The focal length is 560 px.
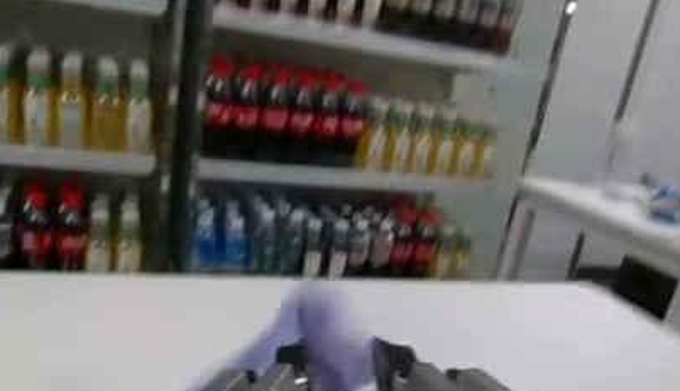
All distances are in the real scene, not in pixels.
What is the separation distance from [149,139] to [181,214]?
0.625 feet

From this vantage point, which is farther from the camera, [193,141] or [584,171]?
[584,171]

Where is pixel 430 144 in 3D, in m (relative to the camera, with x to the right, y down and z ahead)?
(0.254, -0.142, 1.597)

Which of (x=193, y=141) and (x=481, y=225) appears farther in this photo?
(x=481, y=225)

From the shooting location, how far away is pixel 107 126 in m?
1.249

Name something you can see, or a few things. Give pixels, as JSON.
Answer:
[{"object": "pinched cloth", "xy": [334, 346]}]

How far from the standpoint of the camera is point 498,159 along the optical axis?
66.97 inches

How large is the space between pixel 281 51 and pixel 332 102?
0.992 feet

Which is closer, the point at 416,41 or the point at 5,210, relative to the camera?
the point at 5,210

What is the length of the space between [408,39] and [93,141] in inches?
32.98

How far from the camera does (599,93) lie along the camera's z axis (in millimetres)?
2423

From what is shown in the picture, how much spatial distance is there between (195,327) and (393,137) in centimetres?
111.5

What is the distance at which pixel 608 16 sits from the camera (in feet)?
7.582

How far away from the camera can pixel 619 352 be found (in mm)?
642

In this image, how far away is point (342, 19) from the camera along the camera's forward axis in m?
1.424

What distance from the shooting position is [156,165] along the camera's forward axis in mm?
1278

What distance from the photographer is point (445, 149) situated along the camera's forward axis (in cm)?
162.1

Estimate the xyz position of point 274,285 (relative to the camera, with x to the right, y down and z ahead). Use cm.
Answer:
(-7.3, 10.0, 61.5)
